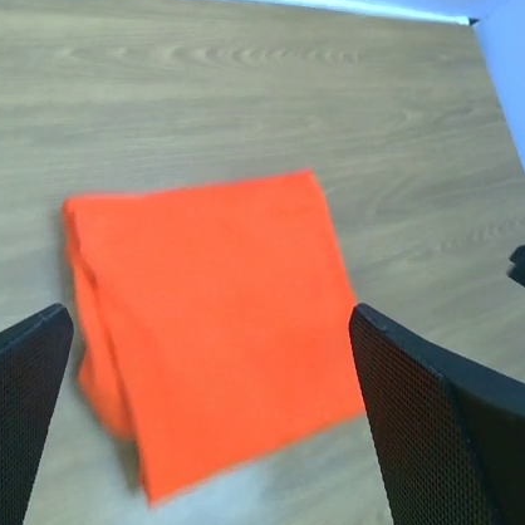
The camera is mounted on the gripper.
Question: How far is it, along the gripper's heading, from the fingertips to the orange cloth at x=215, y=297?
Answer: approximately 0.136m

